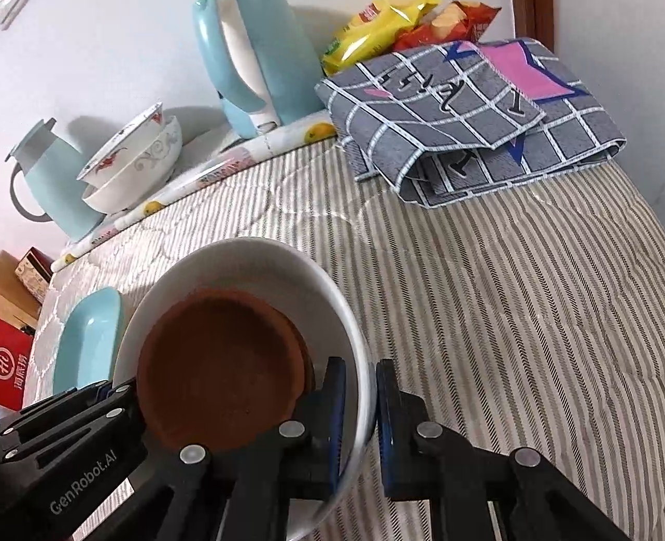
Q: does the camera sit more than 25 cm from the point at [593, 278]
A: No.
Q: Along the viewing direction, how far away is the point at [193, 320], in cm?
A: The point at [193, 320] sits about 12.5 cm away.
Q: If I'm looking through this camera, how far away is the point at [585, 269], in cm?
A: I'd say 17.5 cm.
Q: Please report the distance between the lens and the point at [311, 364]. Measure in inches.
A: The camera is 4.8 in from the point at [311, 364].
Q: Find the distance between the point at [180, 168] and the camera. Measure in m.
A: Roughly 0.448 m from the viewpoint.
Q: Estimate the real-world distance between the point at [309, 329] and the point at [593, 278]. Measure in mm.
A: Roughly 198 mm.
